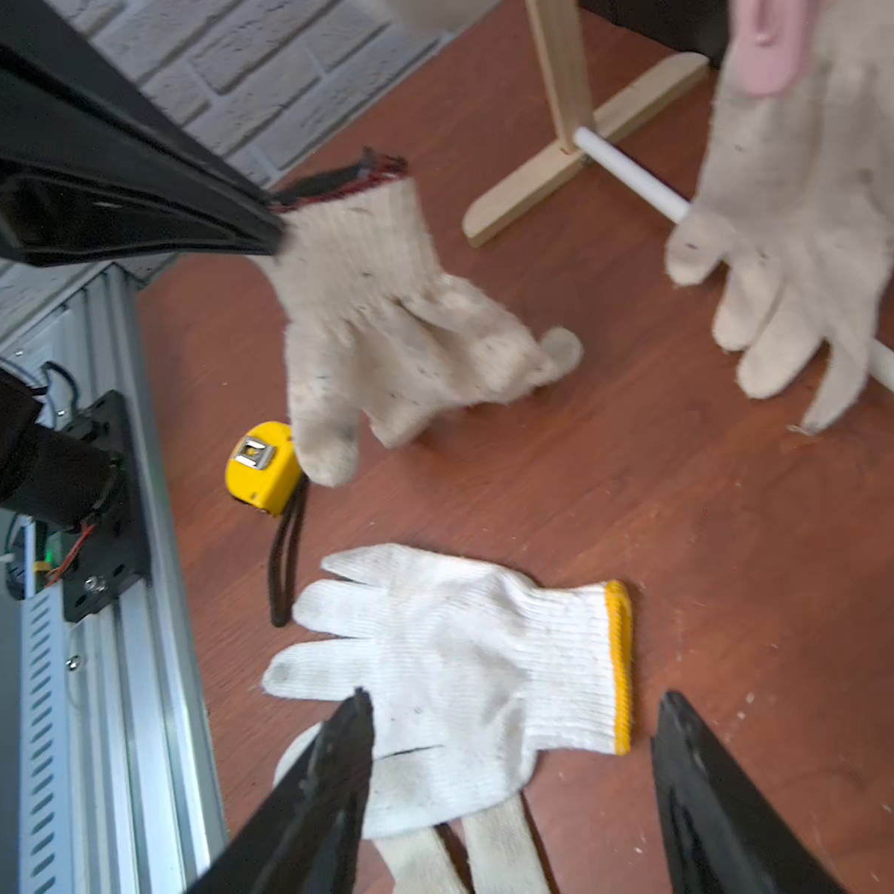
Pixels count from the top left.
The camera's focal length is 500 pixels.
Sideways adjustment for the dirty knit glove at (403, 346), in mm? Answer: left by 54
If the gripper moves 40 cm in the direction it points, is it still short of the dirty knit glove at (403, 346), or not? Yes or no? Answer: No
